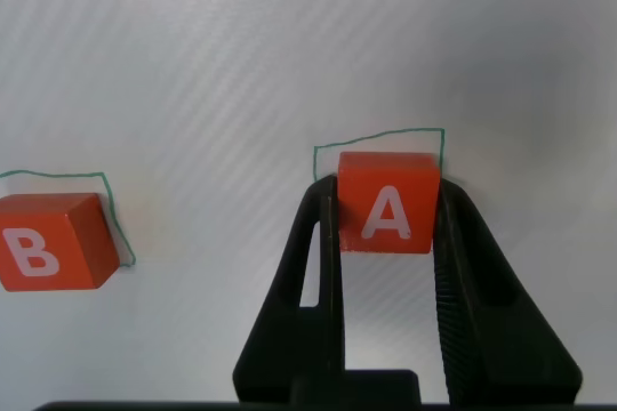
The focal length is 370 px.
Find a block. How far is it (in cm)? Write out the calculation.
Pixel: (54, 250)
Edge pixels: (54, 195), (56, 289)
Apparent size = √((56 - 54)² + (289 - 195)²) = 94 px
Actual size ≈ 3.1 cm
Distance from the camera = focal length × actual size / apparent size = 370 × 3.1 / 94 = 12.2 cm
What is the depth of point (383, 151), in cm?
12.0
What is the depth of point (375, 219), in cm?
11.1
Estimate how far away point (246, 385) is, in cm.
6.4
